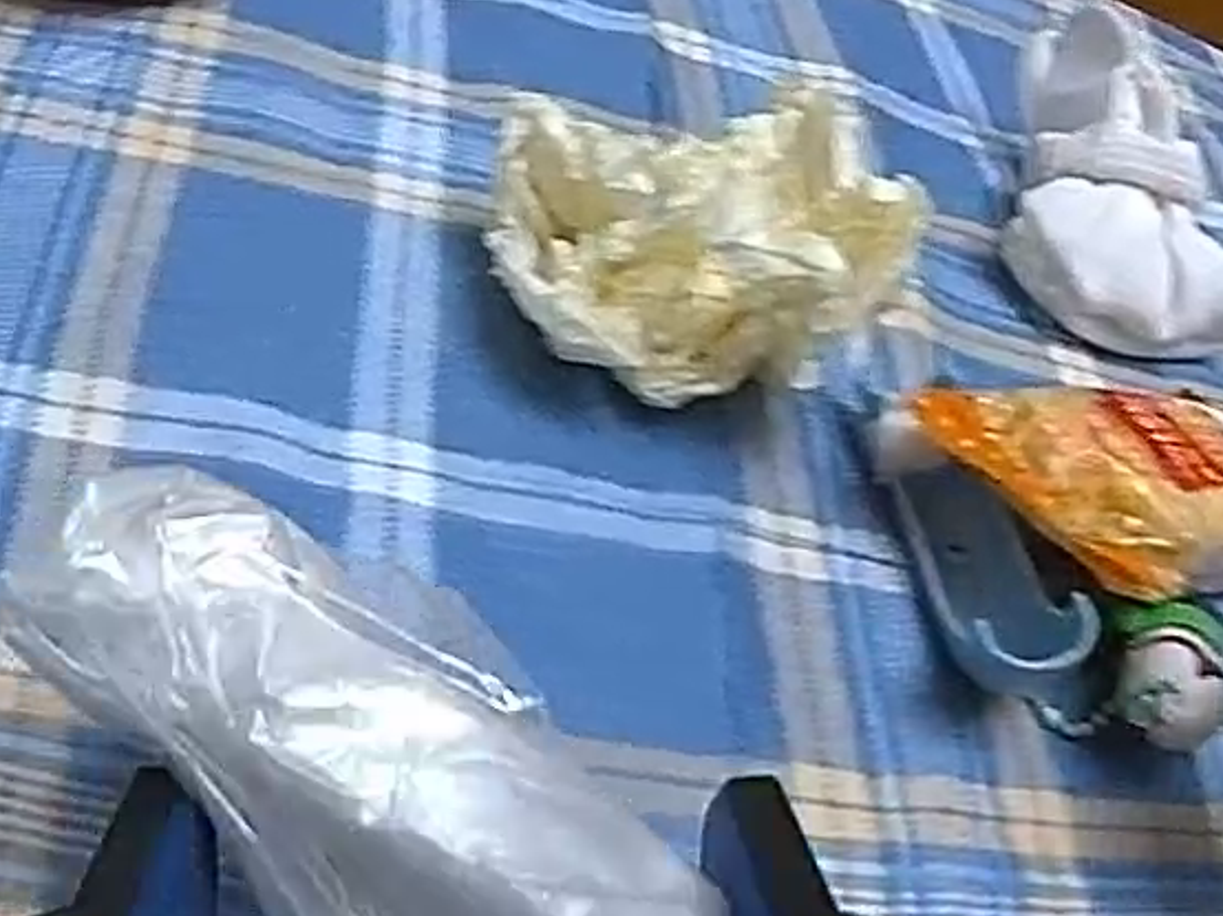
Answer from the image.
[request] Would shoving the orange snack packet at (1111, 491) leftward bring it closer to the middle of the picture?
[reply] yes
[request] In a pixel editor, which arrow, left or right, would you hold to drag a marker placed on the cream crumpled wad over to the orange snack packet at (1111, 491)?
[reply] right
